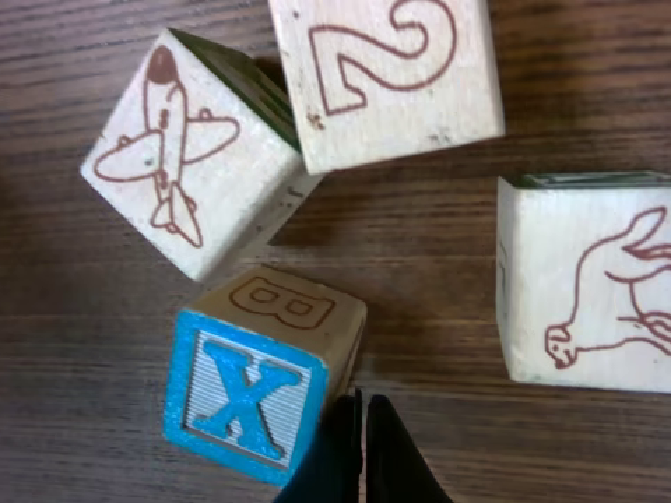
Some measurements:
Compared with point [534, 308], point [432, 383] is farther from the lens by 0.04 m.
Point [638, 274] lies at roughly 0.06 m from the camera.
Measured in 3D, the distance from point [14, 254] to point [341, 477] is 0.12 m.
From the viewpoint of this photo, point [358, 359] is 0.11 m away.
The estimated depth of point [362, 221] from the camera is 0.10 m.
The camera sees point [14, 254] at a depth of 0.13 m.
